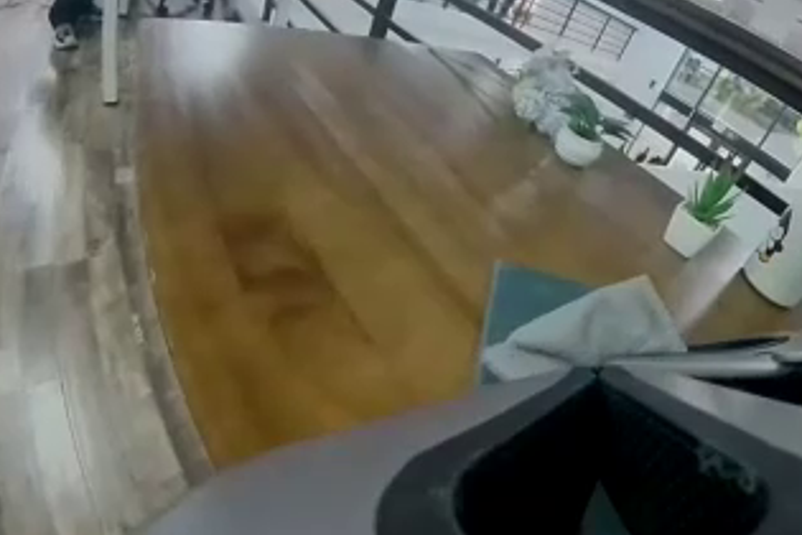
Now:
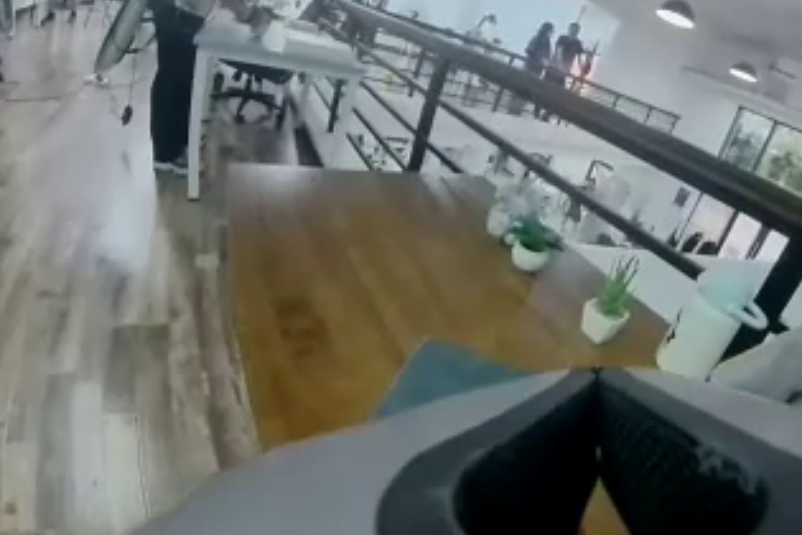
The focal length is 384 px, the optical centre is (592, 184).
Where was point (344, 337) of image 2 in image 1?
[362, 275]
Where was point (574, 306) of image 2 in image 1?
[652, 213]
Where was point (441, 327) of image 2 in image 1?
[505, 244]
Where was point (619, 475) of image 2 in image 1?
on the gripper
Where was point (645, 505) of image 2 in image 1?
on the gripper
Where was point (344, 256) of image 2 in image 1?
[329, 139]
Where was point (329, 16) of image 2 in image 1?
out of view
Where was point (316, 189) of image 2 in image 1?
[272, 52]
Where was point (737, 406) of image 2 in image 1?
on the gripper
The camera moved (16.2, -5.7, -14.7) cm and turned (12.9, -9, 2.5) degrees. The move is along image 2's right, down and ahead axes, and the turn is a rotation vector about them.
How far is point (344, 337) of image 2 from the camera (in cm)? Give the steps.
Same point in image 1: (362, 275)
Lens distortion: too large to triangulate
Estimated depth: about 35.0 cm
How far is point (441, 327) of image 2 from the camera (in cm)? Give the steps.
Same point in image 1: (505, 244)
Lens distortion: too large to triangulate
Estimated depth: about 42.8 cm
